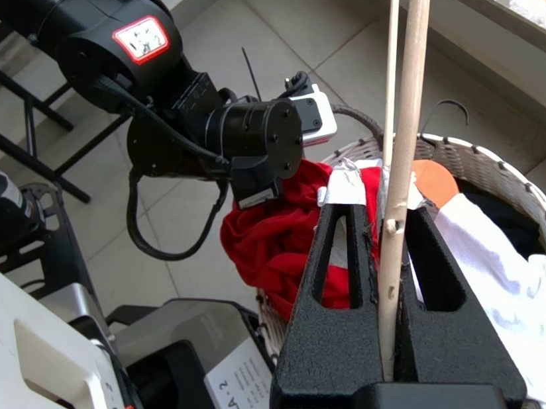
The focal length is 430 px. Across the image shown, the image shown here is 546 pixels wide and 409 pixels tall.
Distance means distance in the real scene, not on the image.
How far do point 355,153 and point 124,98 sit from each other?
14.42 inches

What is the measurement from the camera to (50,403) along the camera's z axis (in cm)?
35.8

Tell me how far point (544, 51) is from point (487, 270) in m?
0.397

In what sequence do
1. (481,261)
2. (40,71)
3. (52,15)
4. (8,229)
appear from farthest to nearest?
1. (40,71)
2. (8,229)
3. (481,261)
4. (52,15)

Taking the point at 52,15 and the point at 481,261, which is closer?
the point at 52,15

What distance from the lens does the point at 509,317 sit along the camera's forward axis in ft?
1.200

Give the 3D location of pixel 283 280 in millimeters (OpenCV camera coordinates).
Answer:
(13, 79, 454)

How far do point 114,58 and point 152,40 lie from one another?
3.0cm

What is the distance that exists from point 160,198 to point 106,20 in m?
0.995

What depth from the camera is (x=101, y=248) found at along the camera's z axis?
1296mm

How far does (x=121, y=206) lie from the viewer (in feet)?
4.340

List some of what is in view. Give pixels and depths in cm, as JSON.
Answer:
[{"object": "laundry basket", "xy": [504, 180], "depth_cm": 46.0}]

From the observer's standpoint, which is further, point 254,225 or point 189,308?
point 189,308

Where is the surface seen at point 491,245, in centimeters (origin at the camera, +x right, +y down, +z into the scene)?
(22.2, 4.2, 41.1)

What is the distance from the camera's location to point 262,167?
29.7 cm

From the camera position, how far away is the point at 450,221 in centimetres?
44.8

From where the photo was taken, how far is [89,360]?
490mm

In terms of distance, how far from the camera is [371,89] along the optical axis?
3.370 ft
